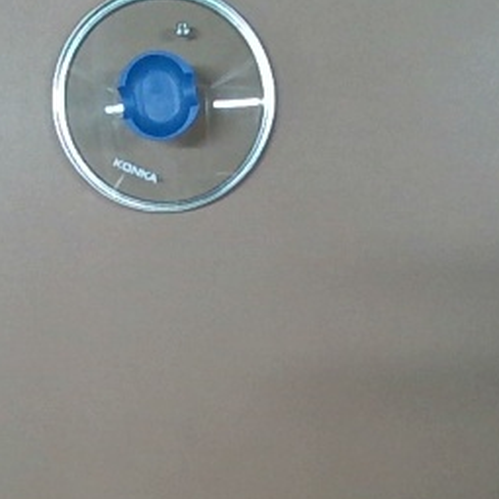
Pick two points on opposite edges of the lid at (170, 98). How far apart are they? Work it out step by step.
True size: about 17.3 cm
Opposite edges: (53, 98), (274, 98)
Size in the image = 274 - 53 = 221 px
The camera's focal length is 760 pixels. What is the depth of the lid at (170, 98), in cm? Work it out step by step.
Depth = focal length * true size / size in the image = 760 * 17.3 / 221 = 59.5 cm
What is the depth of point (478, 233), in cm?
60.4
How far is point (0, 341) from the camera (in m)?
0.635
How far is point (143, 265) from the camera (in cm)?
61.9
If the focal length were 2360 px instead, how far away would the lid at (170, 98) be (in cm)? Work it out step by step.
Depth = focal length * true size / size in the image = 2360 * 17.3 / 221 = 184.7 cm
